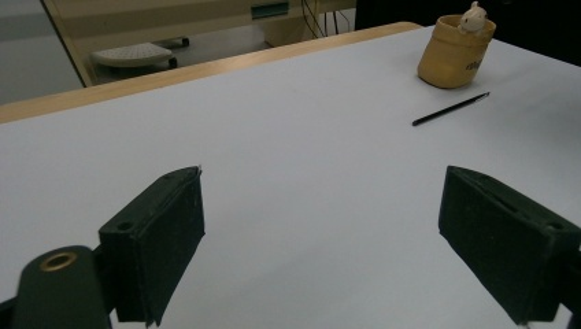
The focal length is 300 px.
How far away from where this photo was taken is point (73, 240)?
0.729 feet

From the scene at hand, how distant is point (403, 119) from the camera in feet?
1.162

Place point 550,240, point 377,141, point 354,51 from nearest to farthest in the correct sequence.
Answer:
1. point 550,240
2. point 377,141
3. point 354,51

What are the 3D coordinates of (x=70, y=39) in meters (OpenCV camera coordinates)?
(-0.860, -0.487, 1.150)

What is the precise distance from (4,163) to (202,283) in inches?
9.62

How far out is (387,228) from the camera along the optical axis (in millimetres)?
238

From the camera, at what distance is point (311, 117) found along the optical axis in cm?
35.4

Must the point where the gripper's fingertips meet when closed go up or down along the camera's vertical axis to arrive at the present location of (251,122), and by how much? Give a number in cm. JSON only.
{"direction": "up", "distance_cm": 5.5}

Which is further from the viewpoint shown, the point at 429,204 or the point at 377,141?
the point at 377,141

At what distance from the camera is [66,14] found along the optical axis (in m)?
1.103

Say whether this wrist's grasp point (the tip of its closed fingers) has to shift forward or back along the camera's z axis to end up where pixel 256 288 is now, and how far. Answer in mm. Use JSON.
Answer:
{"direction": "forward", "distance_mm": 85}

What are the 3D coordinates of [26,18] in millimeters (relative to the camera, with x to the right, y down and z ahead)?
(-932, -512, 1044)

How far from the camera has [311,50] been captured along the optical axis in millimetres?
554

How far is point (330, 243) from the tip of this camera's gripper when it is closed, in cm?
12.6

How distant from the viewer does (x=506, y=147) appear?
31.7cm

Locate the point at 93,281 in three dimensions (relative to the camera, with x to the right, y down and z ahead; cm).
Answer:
(-3.7, 2.2, 5.5)

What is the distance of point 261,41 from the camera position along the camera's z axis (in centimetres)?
215.4

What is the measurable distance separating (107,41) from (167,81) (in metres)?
1.034

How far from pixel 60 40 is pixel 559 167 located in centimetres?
151.2

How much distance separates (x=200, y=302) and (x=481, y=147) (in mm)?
310

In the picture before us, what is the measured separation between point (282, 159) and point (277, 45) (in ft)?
6.331

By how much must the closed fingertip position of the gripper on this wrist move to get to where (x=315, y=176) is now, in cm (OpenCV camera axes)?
(1.4, 0.4, 16.7)

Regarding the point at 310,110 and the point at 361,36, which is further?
the point at 361,36

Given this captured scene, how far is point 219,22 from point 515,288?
158.0 cm

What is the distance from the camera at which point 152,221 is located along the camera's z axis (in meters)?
0.068

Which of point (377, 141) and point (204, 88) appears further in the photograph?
point (204, 88)

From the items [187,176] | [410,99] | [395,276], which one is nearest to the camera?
[187,176]
